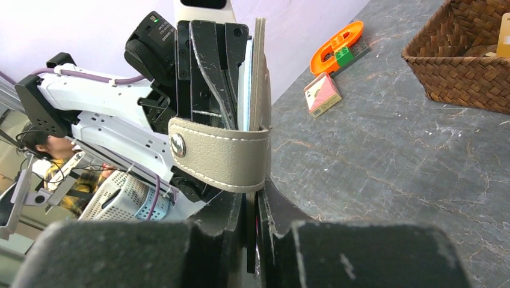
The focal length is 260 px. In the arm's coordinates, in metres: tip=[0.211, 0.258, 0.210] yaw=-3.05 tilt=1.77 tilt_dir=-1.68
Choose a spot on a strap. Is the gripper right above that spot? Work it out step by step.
Strap: at (220, 154)
Where the gripper would land: below the picture
Gap right in the picture ≈ 0.023 m
Gap up in the picture ≈ -0.038 m, ignoring height (the point only appears above the landing spot because of the viewpoint)
Picture right, in the arm's axes = (cos(yaw), sin(yaw)) = (cos(-3.05), sin(-3.05)) = (-0.996, -0.091)
Picture up, in the arm's axes = (-sin(yaw), cos(yaw)) = (0.091, -0.996)
Move = gap right × picture right + gap up × picture up = 0.023 × (-0.996, -0.091) + (-0.038) × (0.091, -0.996) = (-0.026, 0.036) m
Target = tip + move = (0.211, 0.258) + (-0.026, 0.036) = (0.185, 0.294) m
Length of the move = √((-0.026)² + 0.036²) = 0.044 m
Lined up (within 0.02 m)? 0.044 ≥ 0.02, so no
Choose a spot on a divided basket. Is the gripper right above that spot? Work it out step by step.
Divided basket: at (462, 77)
Where the gripper would land: below the picture
Gap right in the picture ≈ 0.158 m
Gap up in the picture ≈ 0.142 m
Picture right, in the arm's axes = (cos(yaw), sin(yaw)) = (cos(-3.05), sin(-3.05)) = (-0.996, -0.091)
Picture up, in the arm's axes = (-sin(yaw), cos(yaw)) = (0.091, -0.996)
Move = gap right × picture right + gap up × picture up = 0.158 × (-0.996, -0.091) + 0.142 × (0.091, -0.996) = (-0.144, -0.156) m
Target = tip + move = (0.211, 0.258) + (-0.144, -0.156) = (0.067, 0.102) m
Length of the move = √((-0.144)² + (-0.156)²) = 0.212 m
Lined up (within 0.02 m)? 0.212 ≥ 0.02, so no
